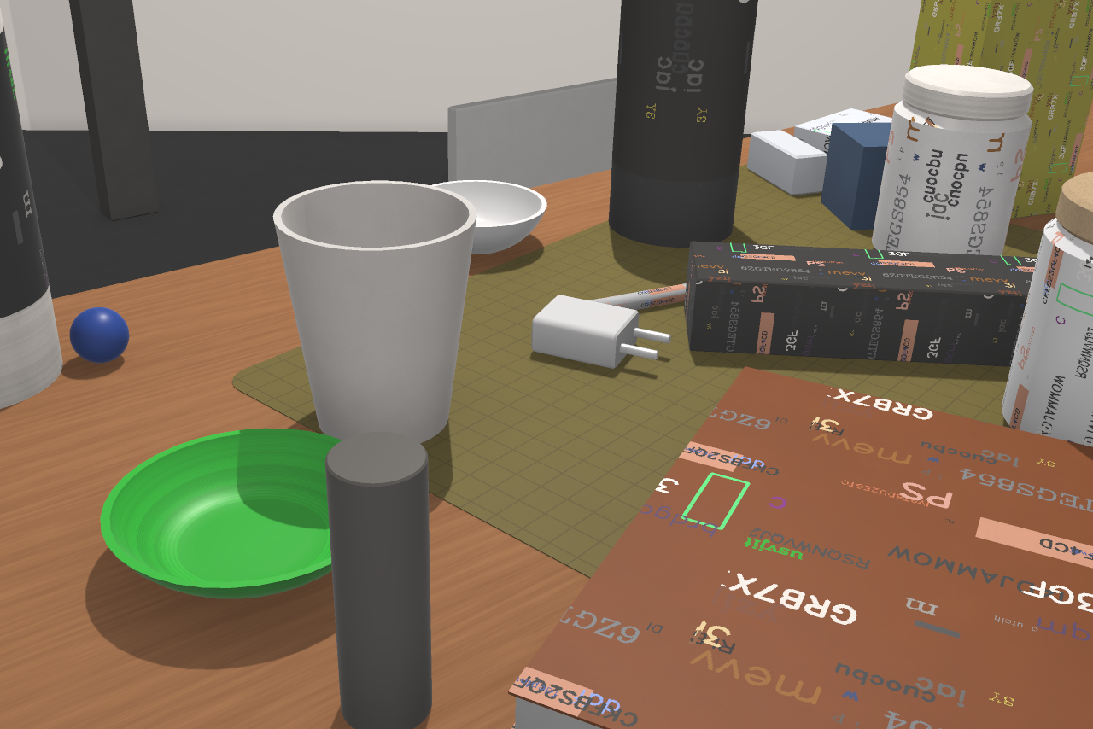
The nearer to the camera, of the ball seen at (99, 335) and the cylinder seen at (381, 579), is the cylinder.
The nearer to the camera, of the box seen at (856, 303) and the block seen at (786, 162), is the box.
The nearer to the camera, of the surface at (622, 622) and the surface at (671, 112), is the surface at (622, 622).
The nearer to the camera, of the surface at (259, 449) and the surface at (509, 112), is the surface at (259, 449).
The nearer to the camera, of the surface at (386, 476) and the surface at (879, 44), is the surface at (386, 476).
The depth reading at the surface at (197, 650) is 370 mm.
